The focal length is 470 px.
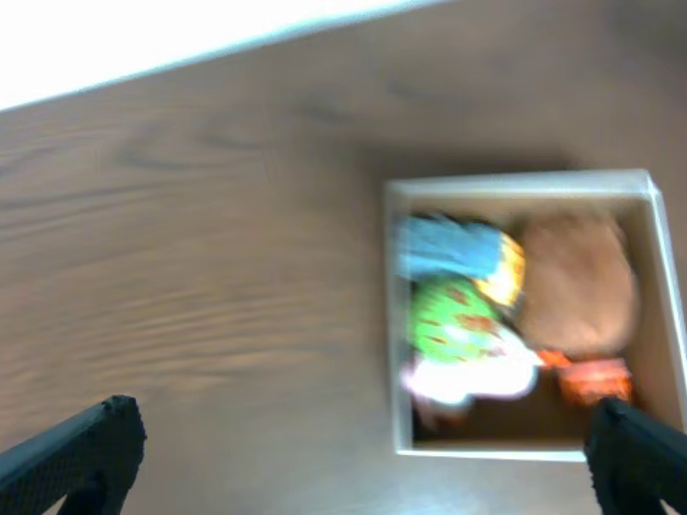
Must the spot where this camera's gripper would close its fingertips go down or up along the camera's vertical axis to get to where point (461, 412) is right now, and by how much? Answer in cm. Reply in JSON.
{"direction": "down", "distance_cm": 9.6}

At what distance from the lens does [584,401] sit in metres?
0.347

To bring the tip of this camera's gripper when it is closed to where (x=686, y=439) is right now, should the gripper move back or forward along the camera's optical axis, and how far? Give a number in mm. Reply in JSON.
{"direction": "back", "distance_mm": 23}

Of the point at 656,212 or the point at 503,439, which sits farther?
the point at 503,439

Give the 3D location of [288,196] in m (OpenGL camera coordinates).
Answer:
(-0.054, 0.060, -0.461)

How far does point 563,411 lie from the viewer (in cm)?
37.6

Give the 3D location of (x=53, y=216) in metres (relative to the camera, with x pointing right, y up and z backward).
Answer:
(-0.299, 0.042, -0.485)

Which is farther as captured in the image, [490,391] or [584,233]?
[490,391]

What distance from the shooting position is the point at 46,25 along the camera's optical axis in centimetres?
44.5

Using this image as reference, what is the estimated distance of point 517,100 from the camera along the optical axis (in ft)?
1.514

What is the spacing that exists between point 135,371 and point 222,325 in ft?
0.296

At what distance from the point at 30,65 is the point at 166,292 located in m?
0.281

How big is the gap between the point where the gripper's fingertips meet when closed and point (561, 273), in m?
0.280

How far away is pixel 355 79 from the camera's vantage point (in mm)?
488

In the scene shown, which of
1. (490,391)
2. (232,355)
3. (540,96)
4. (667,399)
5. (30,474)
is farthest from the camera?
(540,96)

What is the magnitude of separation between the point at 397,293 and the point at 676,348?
0.701 feet

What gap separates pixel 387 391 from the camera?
402 mm

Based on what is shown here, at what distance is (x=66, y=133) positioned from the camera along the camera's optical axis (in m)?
0.511

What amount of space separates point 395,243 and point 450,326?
3.13 inches

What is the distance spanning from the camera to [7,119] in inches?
20.66

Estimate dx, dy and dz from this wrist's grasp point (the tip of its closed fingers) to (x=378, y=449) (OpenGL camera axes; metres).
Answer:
(0.028, -0.129, -0.295)

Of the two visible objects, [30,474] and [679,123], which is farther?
[679,123]

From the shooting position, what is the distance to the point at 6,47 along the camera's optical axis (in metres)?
0.459

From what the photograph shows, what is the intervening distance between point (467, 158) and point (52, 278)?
0.427m

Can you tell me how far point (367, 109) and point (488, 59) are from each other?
0.138m

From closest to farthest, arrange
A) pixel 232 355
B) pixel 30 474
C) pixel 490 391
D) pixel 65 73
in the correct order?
pixel 30 474, pixel 490 391, pixel 232 355, pixel 65 73

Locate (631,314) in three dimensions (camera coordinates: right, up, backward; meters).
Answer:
(0.208, -0.041, -0.327)
